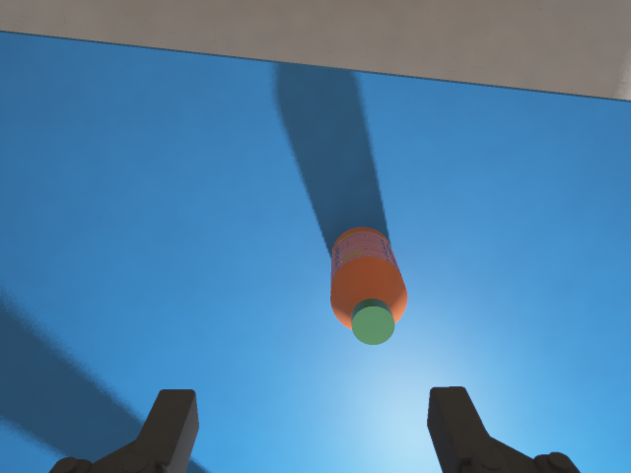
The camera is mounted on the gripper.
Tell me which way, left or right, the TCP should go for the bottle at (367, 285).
I'm going with right.

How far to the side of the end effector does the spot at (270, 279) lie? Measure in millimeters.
42 mm to the left, approximately.

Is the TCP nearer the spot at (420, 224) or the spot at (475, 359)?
That's the spot at (420, 224).

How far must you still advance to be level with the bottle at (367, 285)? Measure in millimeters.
Still 206 mm.

